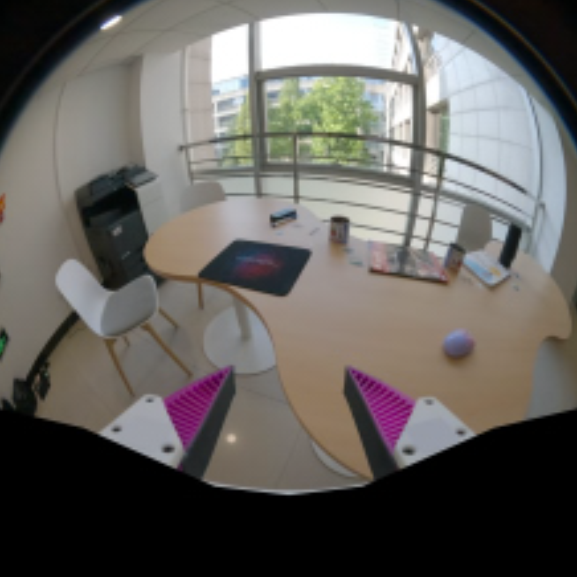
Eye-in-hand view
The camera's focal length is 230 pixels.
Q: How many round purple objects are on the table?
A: Just one
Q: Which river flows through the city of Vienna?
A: The Danube flows through Vienna.
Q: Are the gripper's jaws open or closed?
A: Open
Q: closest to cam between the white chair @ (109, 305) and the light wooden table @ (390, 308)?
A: The light wooden table.
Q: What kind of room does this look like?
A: Office
